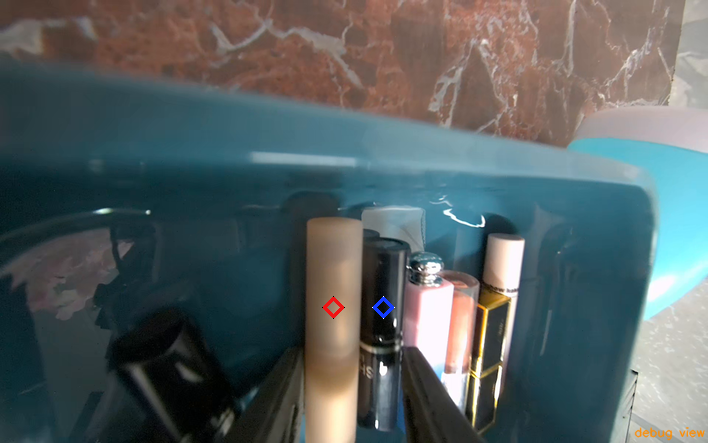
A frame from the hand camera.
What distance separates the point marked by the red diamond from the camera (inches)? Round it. ~3 inches
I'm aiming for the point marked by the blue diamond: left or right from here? right
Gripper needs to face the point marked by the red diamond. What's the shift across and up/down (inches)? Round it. 0 inches to the left and 1 inch up
